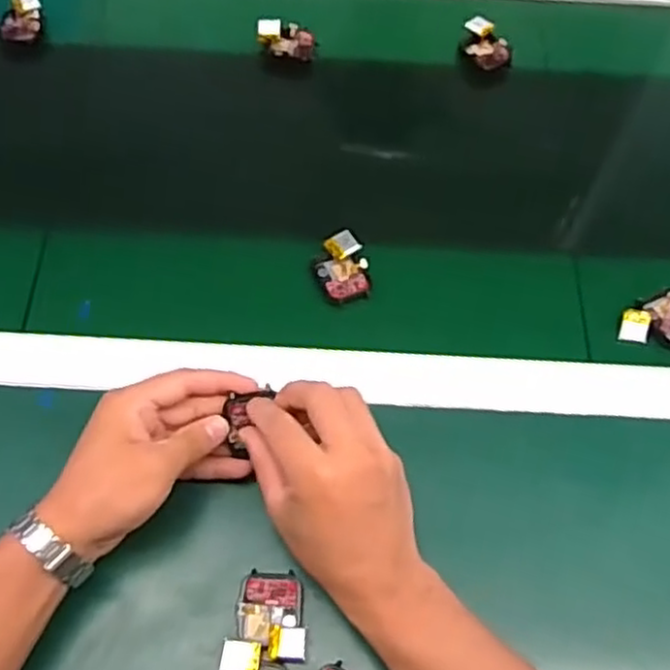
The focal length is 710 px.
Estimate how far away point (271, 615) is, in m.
0.423
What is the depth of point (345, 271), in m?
0.521
